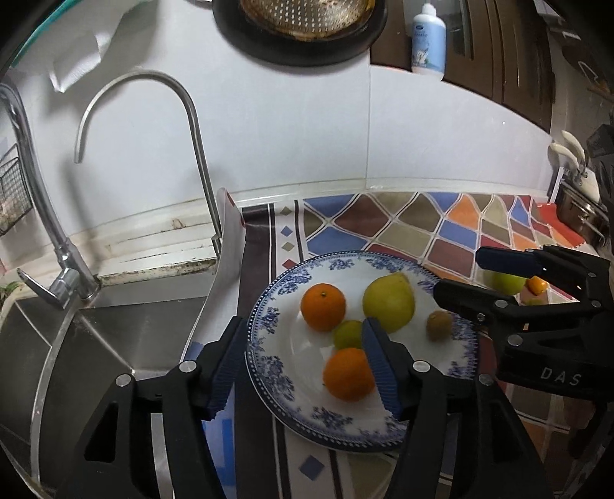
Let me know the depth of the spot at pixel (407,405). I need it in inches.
Its depth is about 2.4 inches.
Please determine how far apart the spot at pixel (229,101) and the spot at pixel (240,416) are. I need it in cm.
Around 35.3 centimeters, point to point.
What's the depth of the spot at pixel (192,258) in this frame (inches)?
Around 12.6 inches.
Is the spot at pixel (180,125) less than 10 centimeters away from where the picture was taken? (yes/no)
No
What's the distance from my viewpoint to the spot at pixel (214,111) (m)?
About 0.253 meters from the camera.
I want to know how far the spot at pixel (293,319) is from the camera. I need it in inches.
Depth: 8.6 inches.
